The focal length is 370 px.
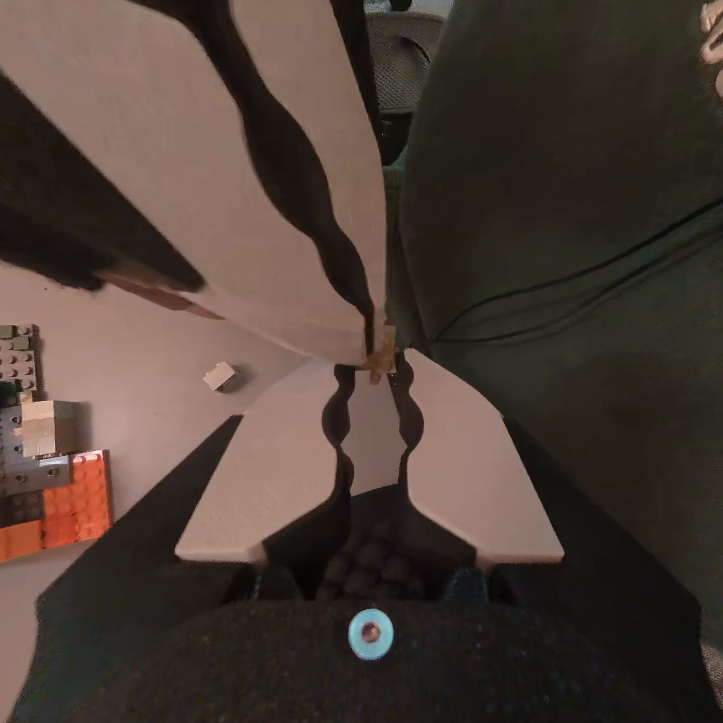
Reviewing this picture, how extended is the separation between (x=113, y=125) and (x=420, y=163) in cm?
17.6

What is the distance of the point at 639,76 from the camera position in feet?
0.375

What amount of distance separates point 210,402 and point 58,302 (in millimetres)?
110

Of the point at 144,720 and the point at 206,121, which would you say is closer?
the point at 144,720

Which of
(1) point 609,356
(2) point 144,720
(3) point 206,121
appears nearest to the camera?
(2) point 144,720

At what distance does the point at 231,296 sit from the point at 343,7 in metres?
0.066

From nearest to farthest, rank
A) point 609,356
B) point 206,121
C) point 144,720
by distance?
point 144,720, point 206,121, point 609,356

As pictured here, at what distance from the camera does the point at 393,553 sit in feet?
0.651

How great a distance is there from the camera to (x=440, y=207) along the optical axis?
0.194m

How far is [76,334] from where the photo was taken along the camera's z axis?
0.232m

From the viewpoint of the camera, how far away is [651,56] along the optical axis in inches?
4.36

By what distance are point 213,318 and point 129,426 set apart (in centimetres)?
8.1

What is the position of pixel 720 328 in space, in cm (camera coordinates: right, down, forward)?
(10.9, -1.0, 10.7)

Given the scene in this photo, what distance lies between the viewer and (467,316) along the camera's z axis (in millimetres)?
183

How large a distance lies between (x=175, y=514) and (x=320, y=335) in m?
0.049

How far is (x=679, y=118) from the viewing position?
10.8 cm

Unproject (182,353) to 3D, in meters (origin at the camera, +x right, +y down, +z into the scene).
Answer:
(-0.110, -0.003, 0.233)

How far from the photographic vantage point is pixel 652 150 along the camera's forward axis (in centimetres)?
11.5

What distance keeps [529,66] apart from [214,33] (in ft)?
0.427

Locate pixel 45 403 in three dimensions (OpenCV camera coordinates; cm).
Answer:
(-17.1, 2.4, 20.8)

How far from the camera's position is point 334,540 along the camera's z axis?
72 millimetres

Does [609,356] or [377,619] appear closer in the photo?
[377,619]
